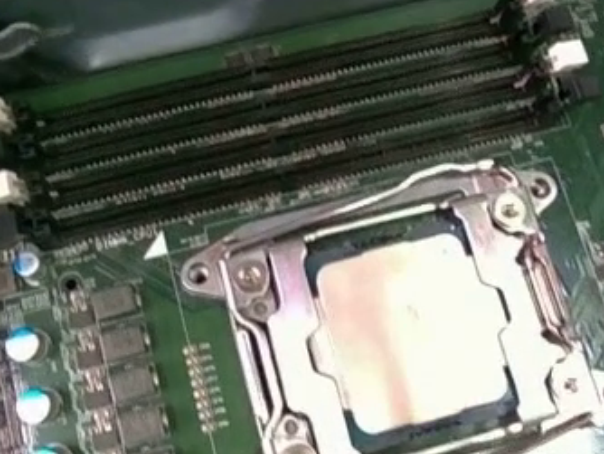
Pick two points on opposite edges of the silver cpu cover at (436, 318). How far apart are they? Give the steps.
True span ≈ 8.3 cm
Opposite edges: (245, 373), (560, 283)
Span in the image = √((560 - 245)² + (373 - 283)²) = 328 px
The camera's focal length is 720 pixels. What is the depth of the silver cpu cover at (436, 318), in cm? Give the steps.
Depth = focal length × true span / span in the image = 720 × 8.3 / 328 = 18.2 cm
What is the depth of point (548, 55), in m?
0.187
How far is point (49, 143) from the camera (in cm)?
19.0
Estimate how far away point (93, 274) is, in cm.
18.4
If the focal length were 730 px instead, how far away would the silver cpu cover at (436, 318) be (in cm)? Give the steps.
Depth = focal length × true span / span in the image = 730 × 8.3 / 328 = 18.5 cm
